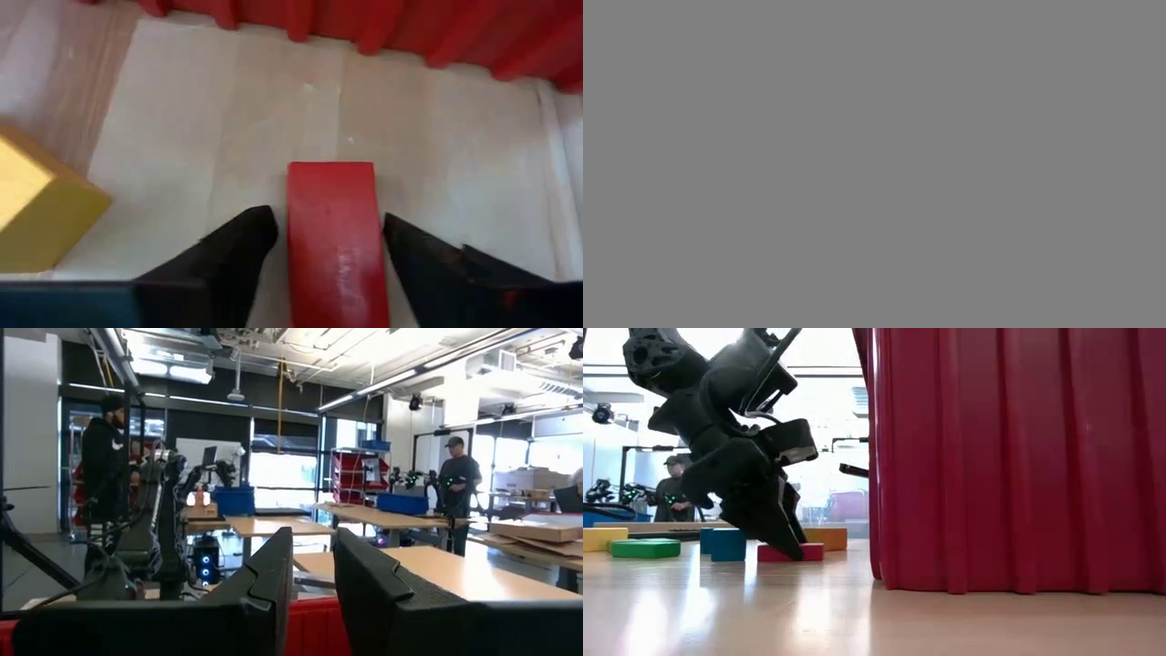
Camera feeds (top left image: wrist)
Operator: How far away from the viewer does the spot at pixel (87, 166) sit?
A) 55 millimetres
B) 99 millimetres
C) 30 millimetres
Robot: B) 99 millimetres
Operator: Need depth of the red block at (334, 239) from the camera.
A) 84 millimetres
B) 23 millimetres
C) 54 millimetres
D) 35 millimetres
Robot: A) 84 millimetres
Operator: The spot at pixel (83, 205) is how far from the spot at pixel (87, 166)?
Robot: 17 millimetres
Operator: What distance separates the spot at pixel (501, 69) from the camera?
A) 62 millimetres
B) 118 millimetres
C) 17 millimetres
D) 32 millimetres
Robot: B) 118 millimetres
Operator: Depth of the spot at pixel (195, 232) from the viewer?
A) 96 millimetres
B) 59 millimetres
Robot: A) 96 millimetres
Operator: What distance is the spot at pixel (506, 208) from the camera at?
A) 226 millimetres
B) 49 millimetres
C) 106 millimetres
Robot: C) 106 millimetres
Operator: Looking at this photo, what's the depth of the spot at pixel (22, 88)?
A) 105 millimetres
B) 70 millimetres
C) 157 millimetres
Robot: A) 105 millimetres
